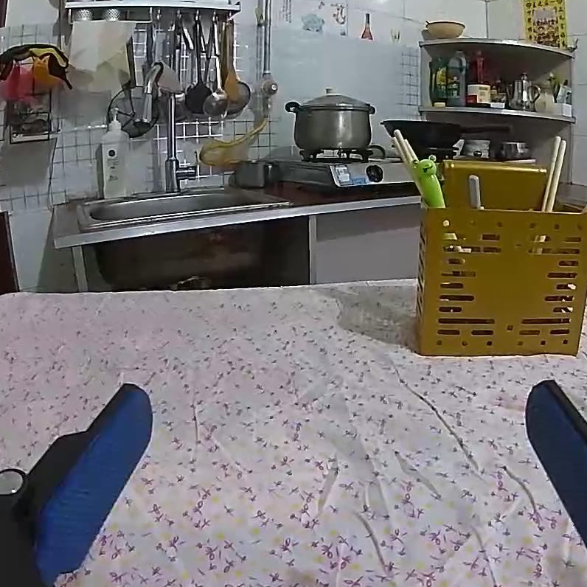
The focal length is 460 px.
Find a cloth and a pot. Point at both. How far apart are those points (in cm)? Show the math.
Cloth: pixel (338, 547), depth: about 18.8 cm
Pot: pixel (334, 122), depth: about 133.5 cm
Gap across the image: about 55.6 cm
Depth gap = 133.5 - 18.8 = 114.7 cm
Straight-line distance = sqrt(gap across the image^2 + depth gap^2) = sqrt(55.6^2 + 114.7^2) = 127.5 cm
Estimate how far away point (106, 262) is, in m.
0.98
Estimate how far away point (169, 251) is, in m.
1.02
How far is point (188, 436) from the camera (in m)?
0.27
